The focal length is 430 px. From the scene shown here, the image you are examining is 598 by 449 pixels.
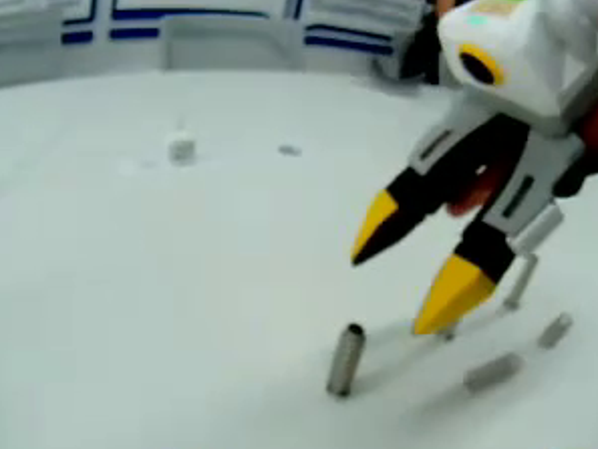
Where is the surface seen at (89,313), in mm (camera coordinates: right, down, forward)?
(-163, 63, 296)

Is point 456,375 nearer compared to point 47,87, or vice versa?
point 456,375

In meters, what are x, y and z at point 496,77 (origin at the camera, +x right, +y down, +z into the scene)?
(0.090, -0.072, 0.178)

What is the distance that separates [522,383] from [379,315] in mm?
131

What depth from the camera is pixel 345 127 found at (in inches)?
30.88

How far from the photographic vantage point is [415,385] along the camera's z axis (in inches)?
10.96

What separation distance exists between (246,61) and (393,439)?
3.635 feet

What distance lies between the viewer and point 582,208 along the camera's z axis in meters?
0.67

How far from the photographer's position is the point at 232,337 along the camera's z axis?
0.982 feet

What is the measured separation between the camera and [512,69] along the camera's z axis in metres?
0.17

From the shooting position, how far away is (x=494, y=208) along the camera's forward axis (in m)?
0.20

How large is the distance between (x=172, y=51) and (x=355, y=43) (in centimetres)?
178.4

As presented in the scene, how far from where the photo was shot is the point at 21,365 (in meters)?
0.24

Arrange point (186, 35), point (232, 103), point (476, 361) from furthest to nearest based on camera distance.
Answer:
point (186, 35) > point (232, 103) > point (476, 361)

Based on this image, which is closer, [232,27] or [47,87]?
[47,87]

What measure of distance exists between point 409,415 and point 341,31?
8.384ft

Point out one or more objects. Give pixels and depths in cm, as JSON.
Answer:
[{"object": "pin", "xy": [345, 361], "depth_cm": 24.6}]

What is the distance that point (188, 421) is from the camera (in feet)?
0.76
